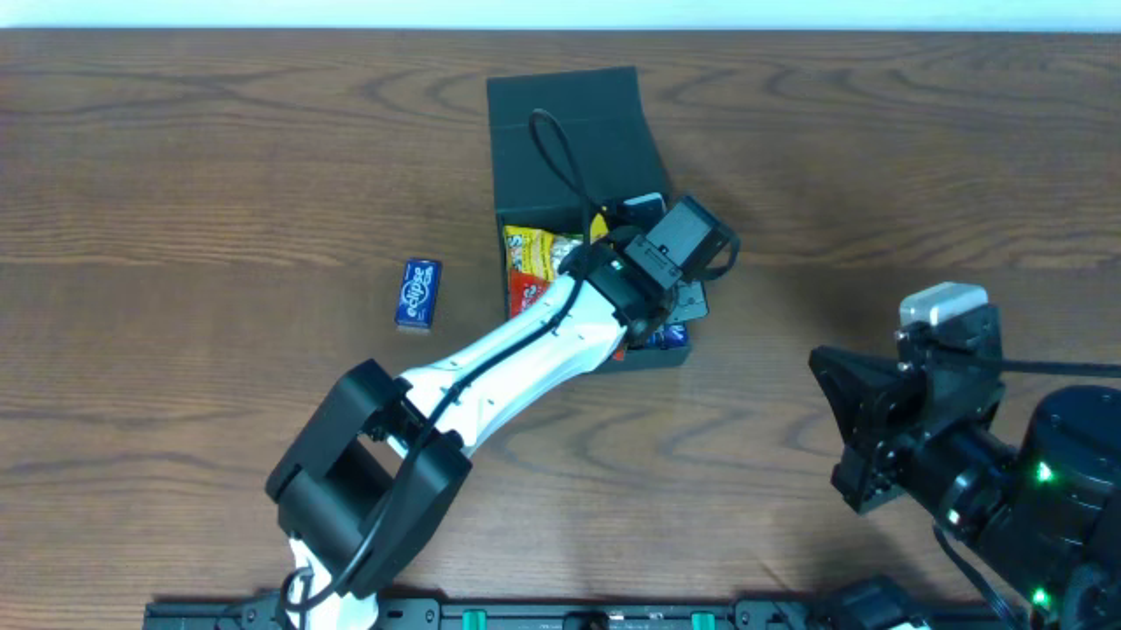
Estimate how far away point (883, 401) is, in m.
0.464
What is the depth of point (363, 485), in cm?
48.8
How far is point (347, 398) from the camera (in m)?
0.459
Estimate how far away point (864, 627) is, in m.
0.671
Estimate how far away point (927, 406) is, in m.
0.463
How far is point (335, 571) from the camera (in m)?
0.482
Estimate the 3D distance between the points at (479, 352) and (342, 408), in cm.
9.5
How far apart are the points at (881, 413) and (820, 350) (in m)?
0.077
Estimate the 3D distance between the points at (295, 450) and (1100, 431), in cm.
41.8
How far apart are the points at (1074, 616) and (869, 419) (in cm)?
14.3
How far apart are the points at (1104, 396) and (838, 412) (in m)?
0.171
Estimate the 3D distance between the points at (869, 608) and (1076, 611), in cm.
33.4
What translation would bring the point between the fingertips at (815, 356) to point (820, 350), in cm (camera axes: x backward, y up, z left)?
1.0, 0.4, 0.0
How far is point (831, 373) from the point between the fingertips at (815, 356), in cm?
1.6
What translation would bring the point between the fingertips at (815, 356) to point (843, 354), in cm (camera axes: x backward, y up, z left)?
2.2, 0.2, -1.1
